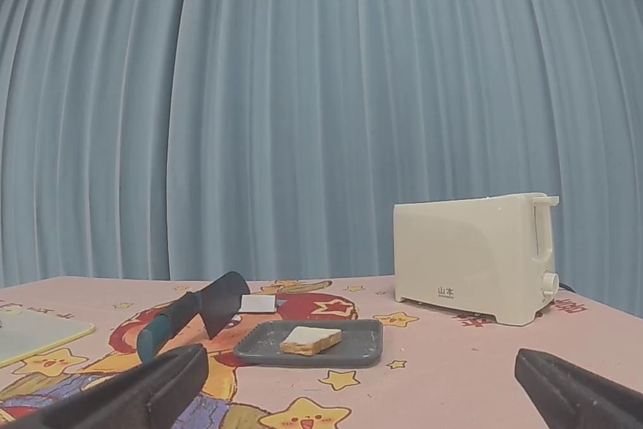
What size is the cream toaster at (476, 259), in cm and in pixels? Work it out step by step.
Real size ≈ 23.5 cm
Endpoints: (394, 259), (554, 259)
Size in the image = 554 − 394 = 160 px
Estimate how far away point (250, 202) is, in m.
1.27
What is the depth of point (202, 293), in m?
0.37
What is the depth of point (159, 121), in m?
1.23
